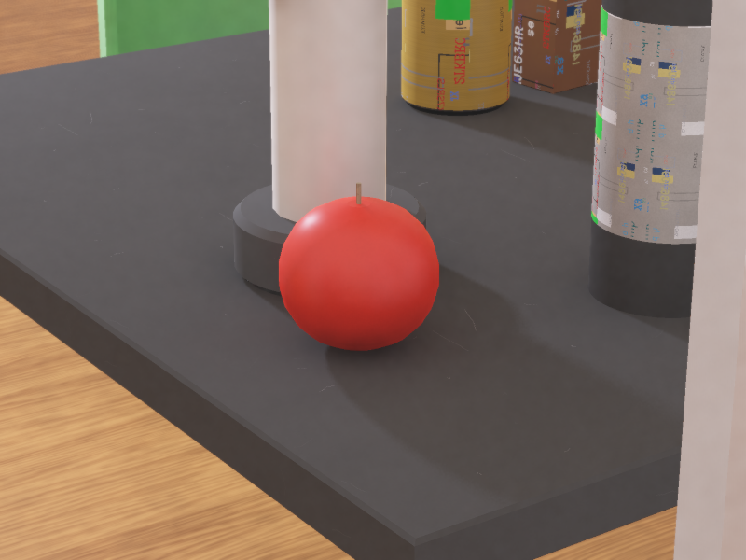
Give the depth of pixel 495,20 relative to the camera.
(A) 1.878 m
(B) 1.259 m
B

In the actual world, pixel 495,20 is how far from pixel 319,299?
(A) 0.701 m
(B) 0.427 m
B

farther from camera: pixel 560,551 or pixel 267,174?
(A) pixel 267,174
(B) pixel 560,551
B

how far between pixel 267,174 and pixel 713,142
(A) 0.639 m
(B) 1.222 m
A

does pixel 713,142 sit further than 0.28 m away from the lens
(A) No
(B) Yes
B

